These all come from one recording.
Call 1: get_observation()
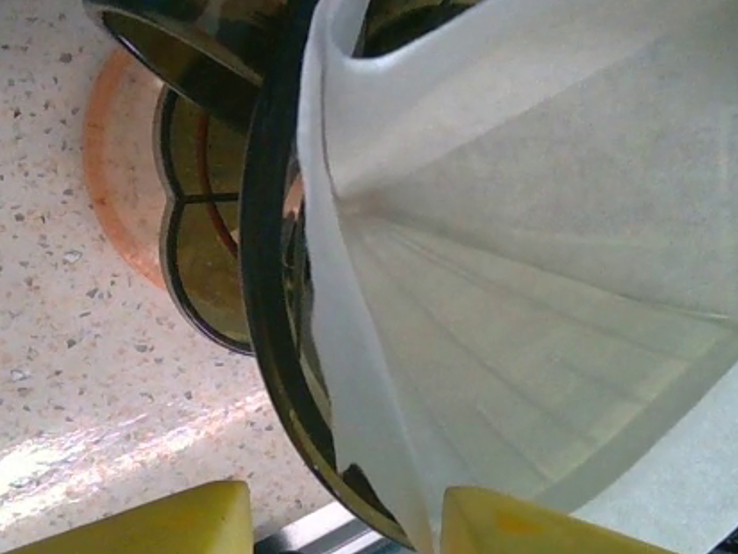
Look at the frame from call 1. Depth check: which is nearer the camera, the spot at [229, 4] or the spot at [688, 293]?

the spot at [229, 4]

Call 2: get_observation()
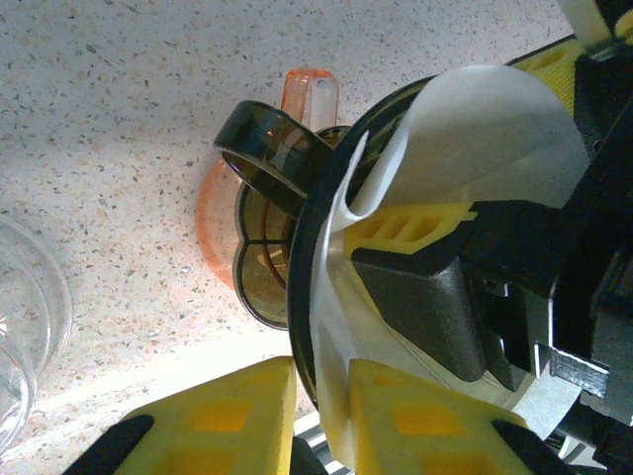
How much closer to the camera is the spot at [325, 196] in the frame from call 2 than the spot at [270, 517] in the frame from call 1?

0.187 m

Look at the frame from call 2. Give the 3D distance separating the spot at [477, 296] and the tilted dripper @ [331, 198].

around 0.044 m

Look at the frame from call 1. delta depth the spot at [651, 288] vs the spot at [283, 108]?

around 0.056 m

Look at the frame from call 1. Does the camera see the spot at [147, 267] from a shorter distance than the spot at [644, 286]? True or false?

false

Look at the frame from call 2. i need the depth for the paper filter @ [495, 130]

around 0.103 m

